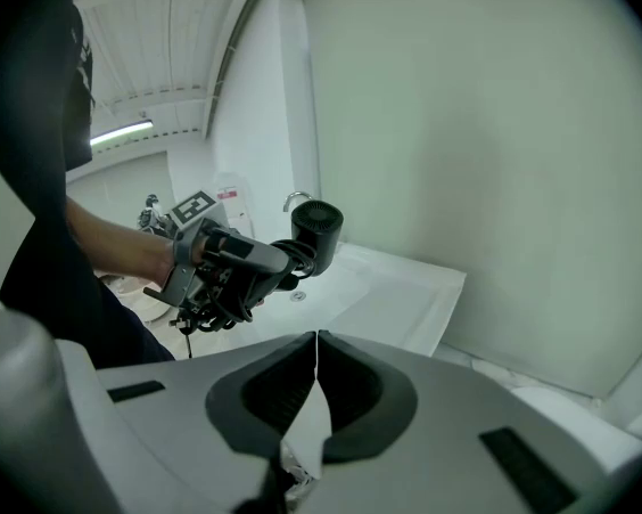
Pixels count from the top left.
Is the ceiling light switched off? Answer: No, the ceiling light is on.
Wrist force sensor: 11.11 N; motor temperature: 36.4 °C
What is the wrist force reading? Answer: The wrist force sensor reads 11.11 N.
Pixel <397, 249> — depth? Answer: ~0.639 m
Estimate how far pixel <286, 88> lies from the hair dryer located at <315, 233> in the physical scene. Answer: ~0.886 m
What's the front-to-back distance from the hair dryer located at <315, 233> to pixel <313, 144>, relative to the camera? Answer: ~0.573 m
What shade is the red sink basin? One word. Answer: White
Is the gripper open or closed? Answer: Closed, or nearly so.
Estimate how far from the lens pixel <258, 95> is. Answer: ~0.793 m
